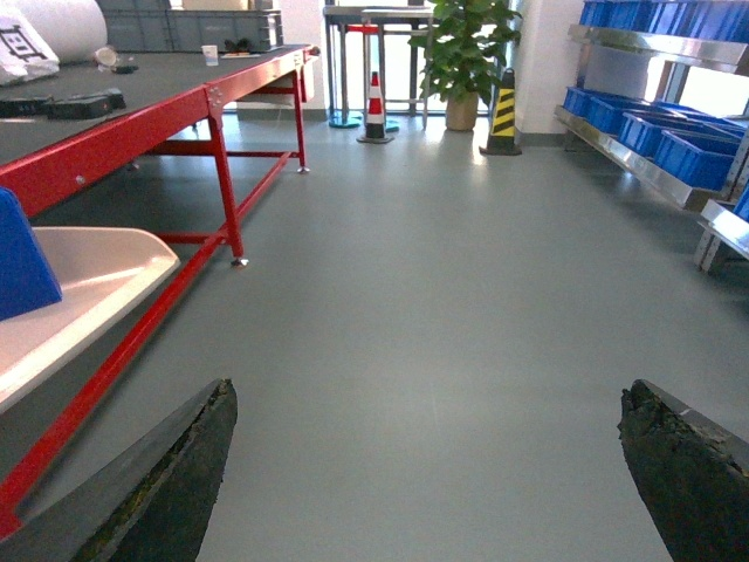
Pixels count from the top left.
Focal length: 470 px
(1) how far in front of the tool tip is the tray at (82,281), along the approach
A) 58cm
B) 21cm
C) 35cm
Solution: B)
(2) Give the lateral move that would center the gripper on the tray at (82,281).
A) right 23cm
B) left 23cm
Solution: B)
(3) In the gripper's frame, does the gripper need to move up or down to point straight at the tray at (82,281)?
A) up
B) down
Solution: B)
